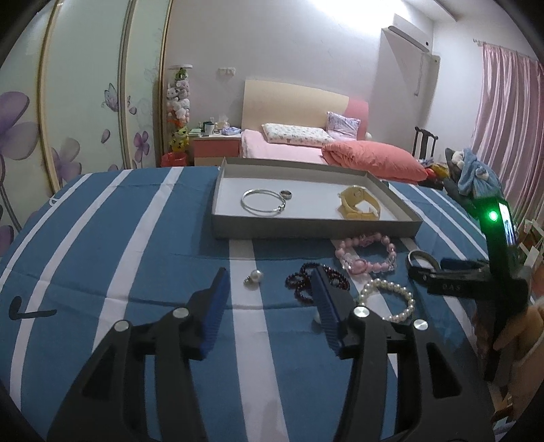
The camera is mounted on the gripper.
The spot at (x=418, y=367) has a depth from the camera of 4.2cm.
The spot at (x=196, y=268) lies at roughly 20.8cm from the camera.
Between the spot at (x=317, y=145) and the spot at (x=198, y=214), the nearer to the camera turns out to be the spot at (x=198, y=214).
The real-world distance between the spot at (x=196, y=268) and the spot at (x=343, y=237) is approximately 19.1cm.
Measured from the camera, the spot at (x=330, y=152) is 155.6cm away.
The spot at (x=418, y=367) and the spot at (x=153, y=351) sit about 9.6cm from each other.
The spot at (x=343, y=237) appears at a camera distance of 27.2cm.
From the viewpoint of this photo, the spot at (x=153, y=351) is 6.1cm away.
